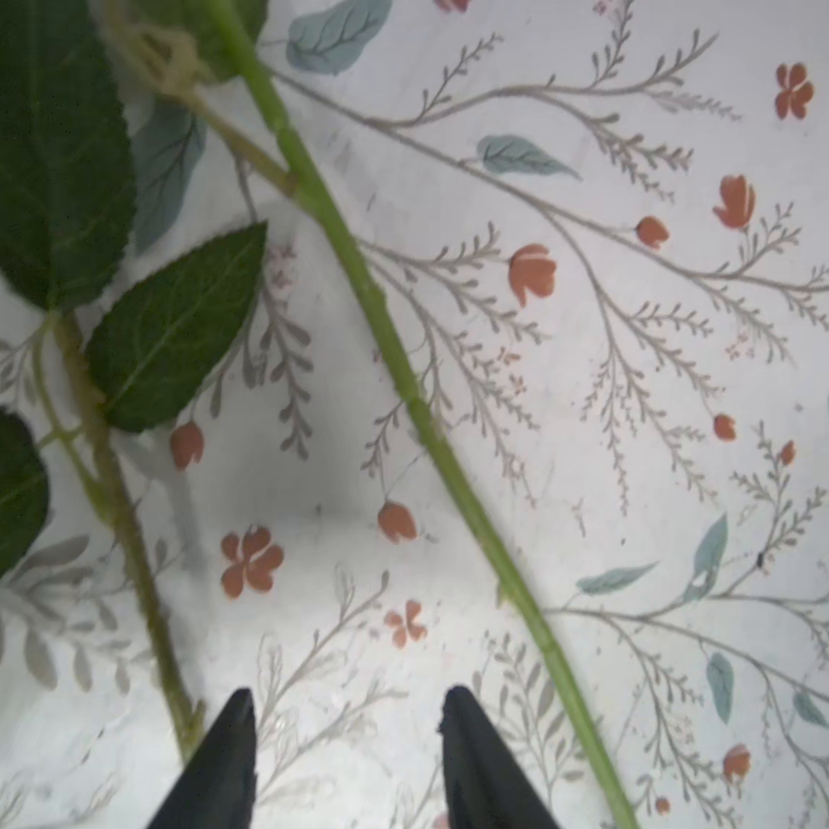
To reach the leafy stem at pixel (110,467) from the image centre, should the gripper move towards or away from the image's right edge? Away from
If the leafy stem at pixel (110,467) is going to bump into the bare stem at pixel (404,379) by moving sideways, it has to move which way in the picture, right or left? Right
